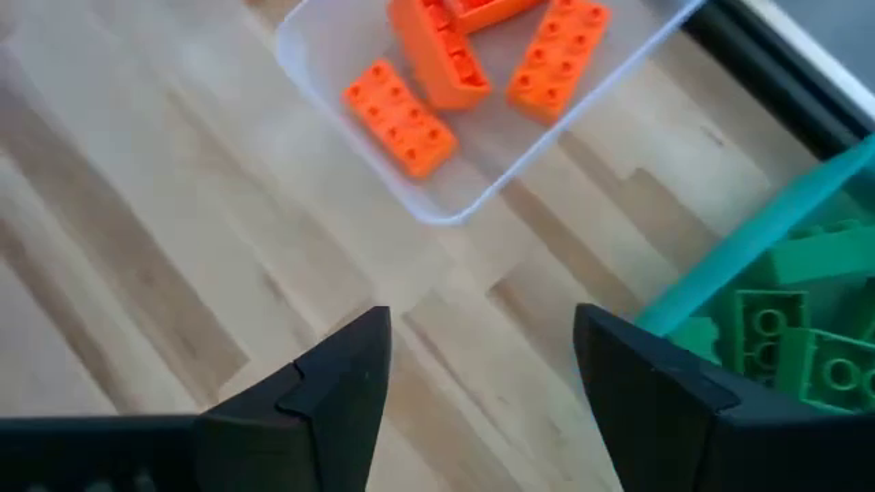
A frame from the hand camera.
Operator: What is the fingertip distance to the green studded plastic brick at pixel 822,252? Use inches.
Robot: 8 in
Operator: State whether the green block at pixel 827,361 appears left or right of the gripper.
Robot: Right
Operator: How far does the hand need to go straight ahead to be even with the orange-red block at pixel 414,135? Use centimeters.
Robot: 15 cm
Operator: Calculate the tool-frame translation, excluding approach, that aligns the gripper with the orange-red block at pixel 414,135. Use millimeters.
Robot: Left: 28 mm / up: 28 mm
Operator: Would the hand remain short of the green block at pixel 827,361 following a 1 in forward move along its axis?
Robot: Yes
